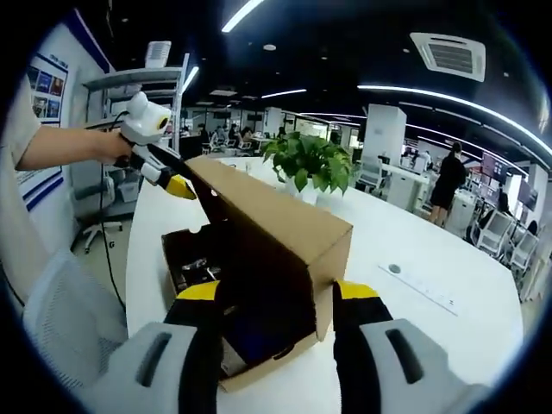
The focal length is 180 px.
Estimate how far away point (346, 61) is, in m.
2.407
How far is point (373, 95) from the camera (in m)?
3.873
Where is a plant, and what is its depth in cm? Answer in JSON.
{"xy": [304, 157], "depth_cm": 61.6}
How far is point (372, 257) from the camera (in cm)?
44.7
